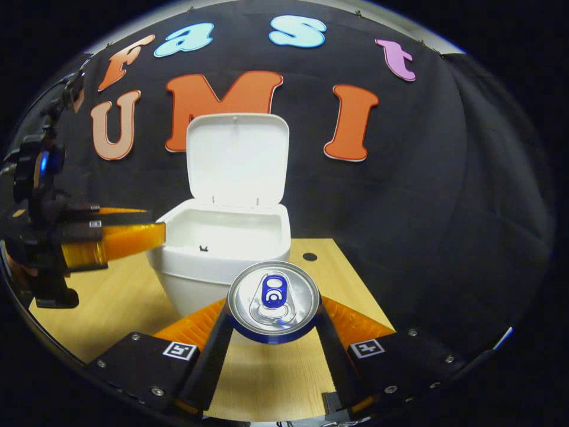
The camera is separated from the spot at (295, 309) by 10.8 centimetres.
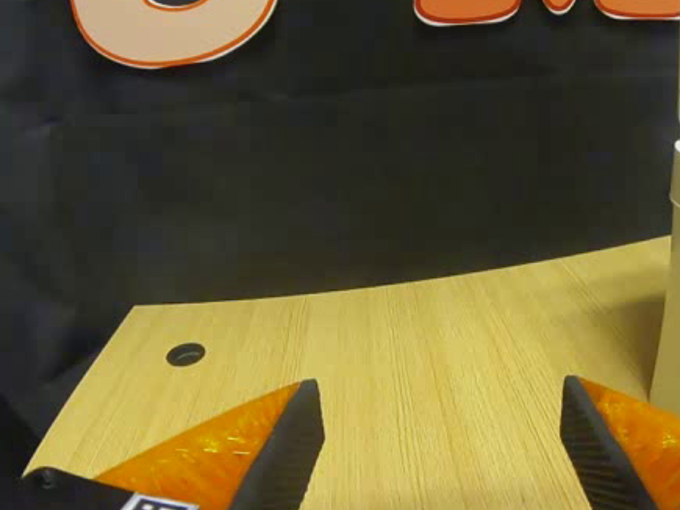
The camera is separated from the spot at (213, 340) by 61.0 centimetres.
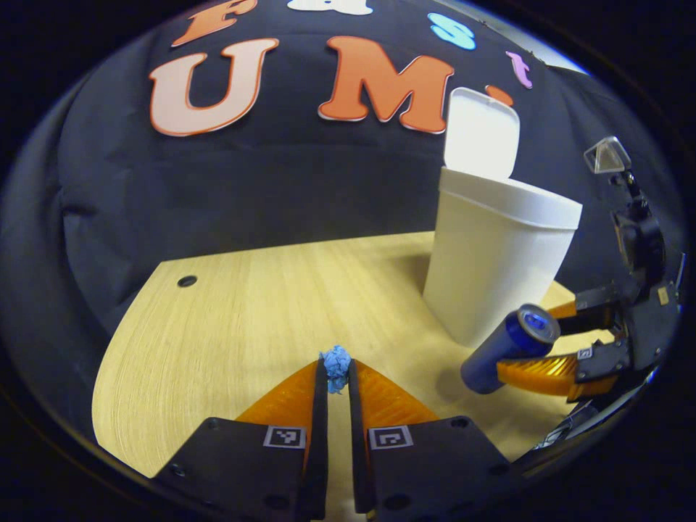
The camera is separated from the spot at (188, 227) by 31.9 centimetres.
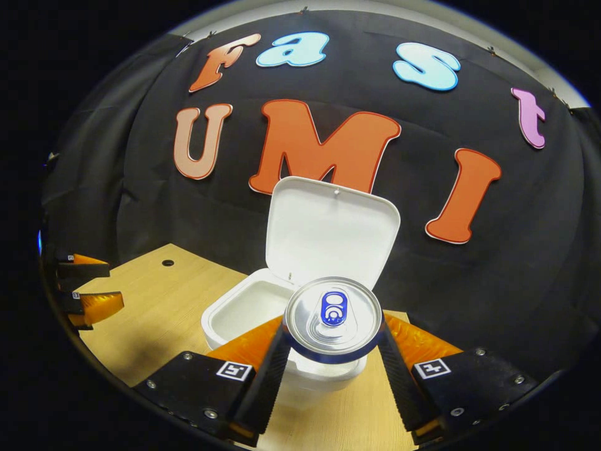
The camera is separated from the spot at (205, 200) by 61.8 centimetres.
